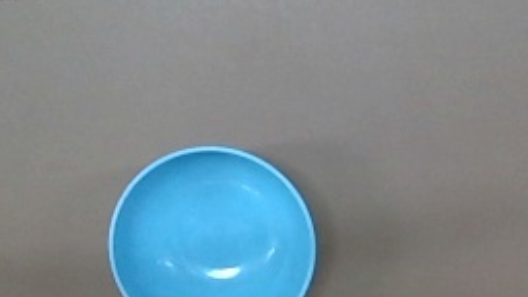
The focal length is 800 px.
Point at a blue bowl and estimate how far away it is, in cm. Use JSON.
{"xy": [211, 234], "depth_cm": 56.0}
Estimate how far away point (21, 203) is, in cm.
56.5
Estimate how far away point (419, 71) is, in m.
0.544
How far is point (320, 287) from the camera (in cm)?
58.2
